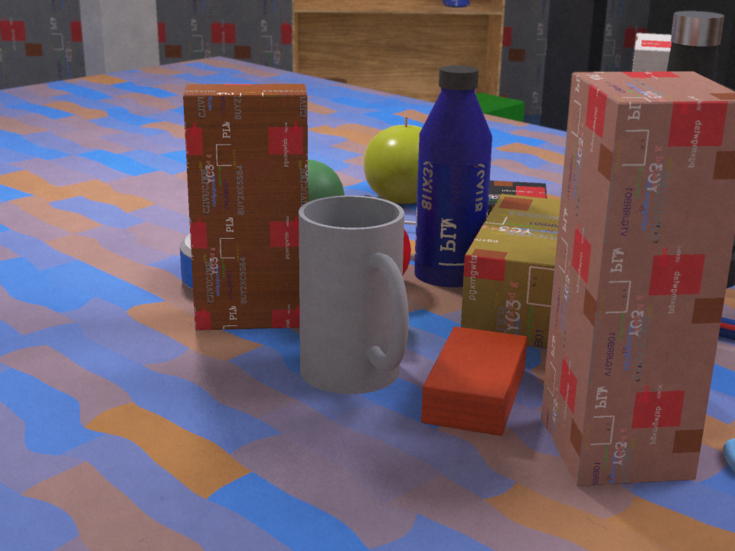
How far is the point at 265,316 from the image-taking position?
0.748 m

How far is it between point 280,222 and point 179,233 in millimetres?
241

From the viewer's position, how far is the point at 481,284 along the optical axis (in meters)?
0.725

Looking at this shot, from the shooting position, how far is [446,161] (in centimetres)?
79.2

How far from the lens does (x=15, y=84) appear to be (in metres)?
4.256

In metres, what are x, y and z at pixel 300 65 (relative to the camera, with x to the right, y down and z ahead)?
(-0.189, -0.594, 2.931)

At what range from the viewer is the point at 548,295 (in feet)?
2.342

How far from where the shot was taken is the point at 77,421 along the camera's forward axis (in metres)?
0.627

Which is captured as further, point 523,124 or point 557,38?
point 557,38

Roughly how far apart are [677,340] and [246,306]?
0.321 m

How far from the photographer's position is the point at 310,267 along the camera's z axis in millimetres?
643

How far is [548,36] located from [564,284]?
3219 millimetres

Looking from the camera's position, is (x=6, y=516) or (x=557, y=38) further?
(x=557, y=38)

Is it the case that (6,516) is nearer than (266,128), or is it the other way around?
(6,516)

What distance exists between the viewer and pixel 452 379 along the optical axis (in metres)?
0.629

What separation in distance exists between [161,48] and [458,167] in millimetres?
3642

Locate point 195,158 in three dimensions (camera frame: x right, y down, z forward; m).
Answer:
(-0.116, -0.079, 0.700)
